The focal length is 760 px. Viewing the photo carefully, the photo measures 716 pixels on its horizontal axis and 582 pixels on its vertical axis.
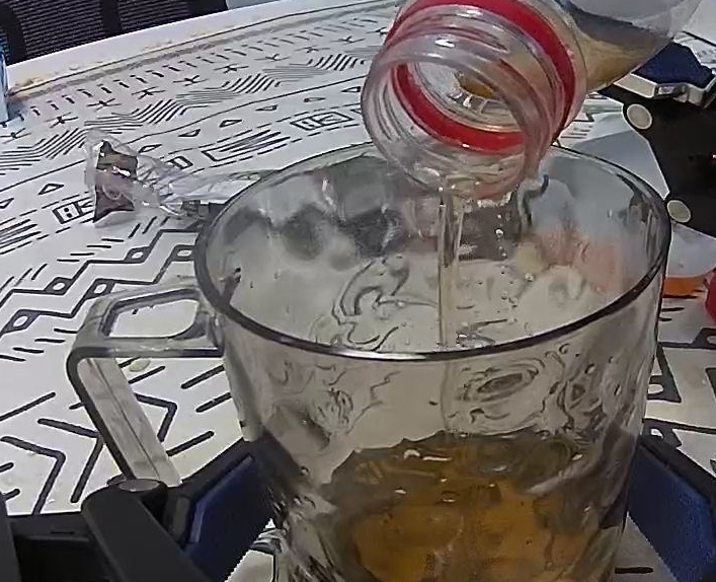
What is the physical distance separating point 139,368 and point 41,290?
0.09 meters

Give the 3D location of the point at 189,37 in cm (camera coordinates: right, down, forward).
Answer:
(-18.9, -27.4, 78.0)

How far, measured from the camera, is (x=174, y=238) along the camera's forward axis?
0.35 metres

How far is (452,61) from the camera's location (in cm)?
11.6

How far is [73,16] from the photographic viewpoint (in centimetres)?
95.2

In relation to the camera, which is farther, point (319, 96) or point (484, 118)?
point (319, 96)

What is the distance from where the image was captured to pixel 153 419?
9.41 inches

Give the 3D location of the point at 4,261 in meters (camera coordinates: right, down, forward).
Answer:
(-0.181, -0.014, 0.355)

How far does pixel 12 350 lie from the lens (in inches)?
11.14

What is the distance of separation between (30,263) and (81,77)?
403 mm

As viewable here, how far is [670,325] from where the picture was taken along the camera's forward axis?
0.813 ft

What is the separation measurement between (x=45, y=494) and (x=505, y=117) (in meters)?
0.18

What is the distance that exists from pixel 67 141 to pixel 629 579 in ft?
1.56

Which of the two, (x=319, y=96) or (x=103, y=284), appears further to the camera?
(x=319, y=96)

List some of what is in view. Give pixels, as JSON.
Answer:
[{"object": "clear plastic handled jug", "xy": [443, 355]}]

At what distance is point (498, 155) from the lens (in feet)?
0.38

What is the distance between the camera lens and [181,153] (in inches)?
17.64

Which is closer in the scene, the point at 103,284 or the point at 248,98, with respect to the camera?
the point at 103,284
